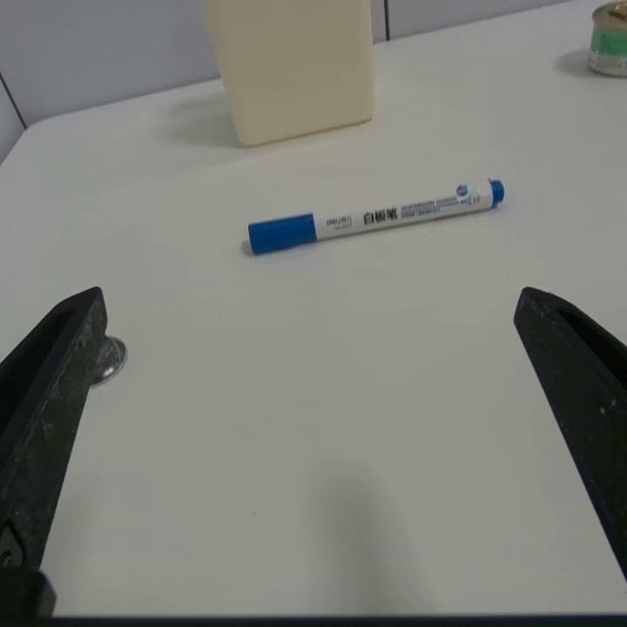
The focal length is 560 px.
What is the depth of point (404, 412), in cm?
22.5
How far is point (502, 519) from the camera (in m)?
0.18
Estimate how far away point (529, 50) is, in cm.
48.8
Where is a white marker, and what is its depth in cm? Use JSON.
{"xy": [282, 233], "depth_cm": 32.4}
